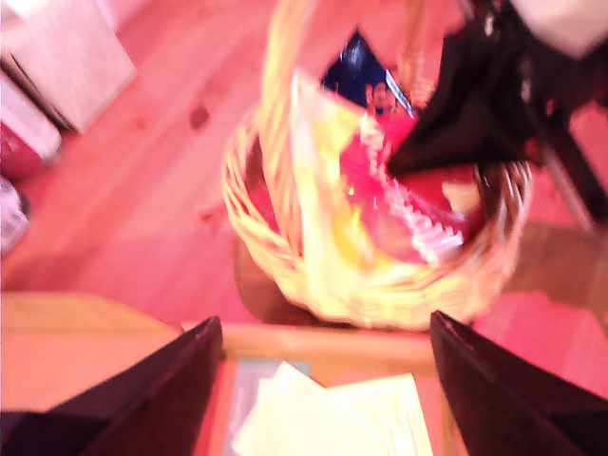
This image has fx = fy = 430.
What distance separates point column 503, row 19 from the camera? 211 mm.
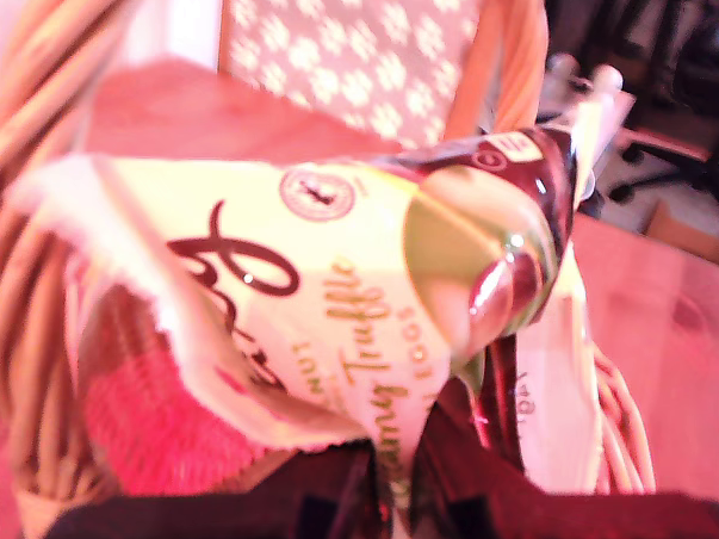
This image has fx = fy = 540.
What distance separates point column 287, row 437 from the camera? 88 mm.
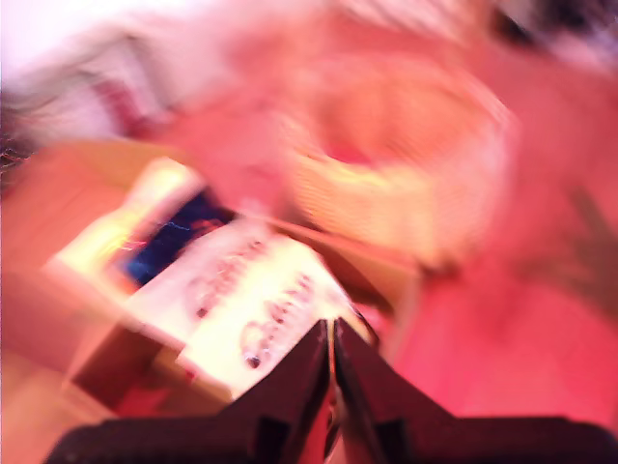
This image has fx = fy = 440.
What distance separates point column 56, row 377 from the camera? 380 mm.
